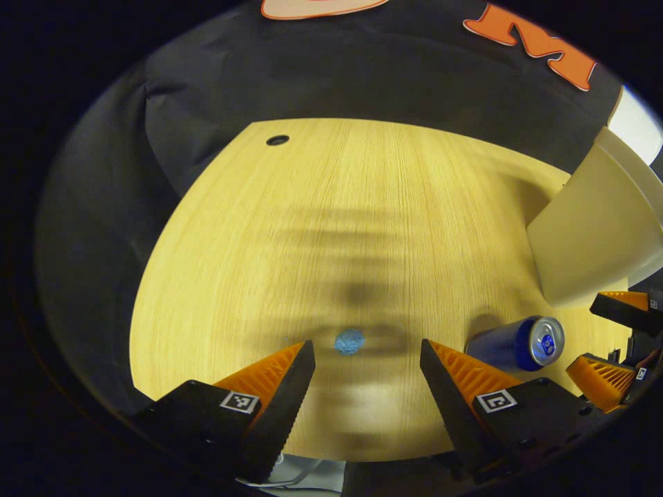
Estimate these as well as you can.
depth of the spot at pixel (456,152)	36.8 cm
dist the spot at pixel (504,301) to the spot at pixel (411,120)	46.0 cm
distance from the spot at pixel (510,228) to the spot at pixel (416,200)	16.3 cm
